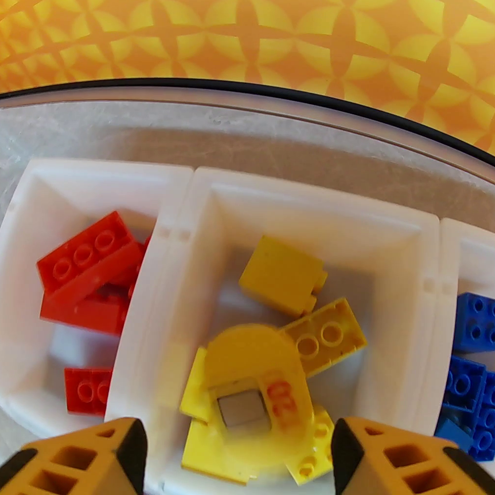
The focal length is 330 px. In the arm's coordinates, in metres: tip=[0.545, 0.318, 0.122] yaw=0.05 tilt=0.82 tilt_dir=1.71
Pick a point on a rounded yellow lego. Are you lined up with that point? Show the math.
Rounded yellow lego: pixel (253, 375)
Going straight down, the gripper lands at: (245, 411)
Error right in the picture: about 0.003 m
Error up in the picture: about 0.016 m
Picture right, in the arm's axes = (cos(yaw), sin(yaw)) = (cos(0.05), sin(0.05)) = (0.999, 0.050)
Picture up, in the arm's axes = (-sin(yaw), cos(yaw)) = (-0.050, 0.999)
Move = error right * picture right + error up * picture up = 0.003 * (0.999, 0.050) + 0.016 * (-0.050, 0.999) = (0.002, 0.016) m
New position = tip + move = (0.545, 0.318) + (0.002, 0.016) = (0.547, 0.334) m
Length of the move = sqrt(0.002^2 + 0.016^2) = 0.016 m
Lined up (within 0.02 m)? 0.016 < 0.02, so yes
